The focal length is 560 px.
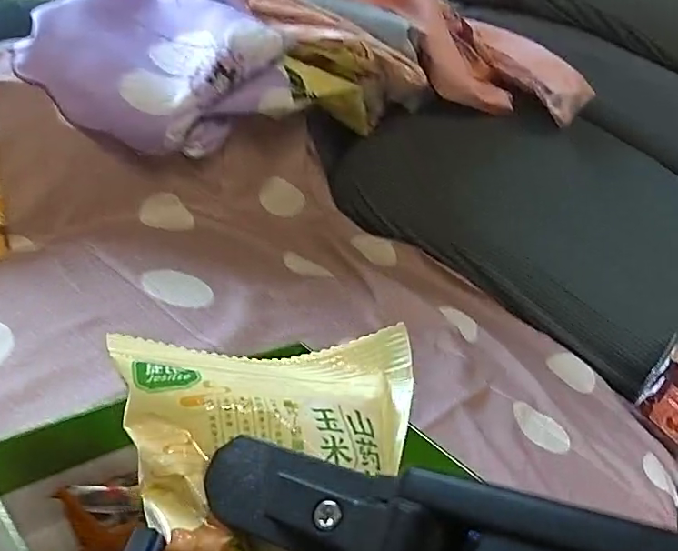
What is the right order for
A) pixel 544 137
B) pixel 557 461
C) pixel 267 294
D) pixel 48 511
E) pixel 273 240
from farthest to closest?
1. pixel 544 137
2. pixel 273 240
3. pixel 267 294
4. pixel 557 461
5. pixel 48 511

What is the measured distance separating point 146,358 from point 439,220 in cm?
69.7

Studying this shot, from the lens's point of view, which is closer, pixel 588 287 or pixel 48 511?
pixel 48 511

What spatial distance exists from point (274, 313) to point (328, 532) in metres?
0.43

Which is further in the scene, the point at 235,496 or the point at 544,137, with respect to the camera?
the point at 544,137

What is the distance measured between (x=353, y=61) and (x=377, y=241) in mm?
253

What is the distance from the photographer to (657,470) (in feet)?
1.64

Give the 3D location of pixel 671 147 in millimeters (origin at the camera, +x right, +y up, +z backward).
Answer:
(519, 228, -753)

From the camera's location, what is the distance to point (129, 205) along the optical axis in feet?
1.99

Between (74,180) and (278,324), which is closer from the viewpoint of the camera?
(278,324)

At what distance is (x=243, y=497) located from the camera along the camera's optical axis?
0.308 feet

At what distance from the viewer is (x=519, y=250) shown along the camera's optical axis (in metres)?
0.73

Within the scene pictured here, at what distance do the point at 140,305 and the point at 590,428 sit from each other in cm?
45.6

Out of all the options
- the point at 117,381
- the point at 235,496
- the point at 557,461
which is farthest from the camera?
the point at 557,461

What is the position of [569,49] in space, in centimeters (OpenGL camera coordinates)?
(39.5, 40.5, -85.0)

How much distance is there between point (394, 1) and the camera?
764 mm

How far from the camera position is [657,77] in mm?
799

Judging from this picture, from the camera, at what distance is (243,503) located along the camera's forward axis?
9.4 cm

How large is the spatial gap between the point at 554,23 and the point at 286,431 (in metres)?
1.01

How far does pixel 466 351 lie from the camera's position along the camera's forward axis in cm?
57.9

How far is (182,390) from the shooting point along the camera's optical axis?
0.11 metres

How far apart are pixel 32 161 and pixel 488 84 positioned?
62.5 centimetres

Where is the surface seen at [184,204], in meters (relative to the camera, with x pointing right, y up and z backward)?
(-0.185, 0.092, -0.666)
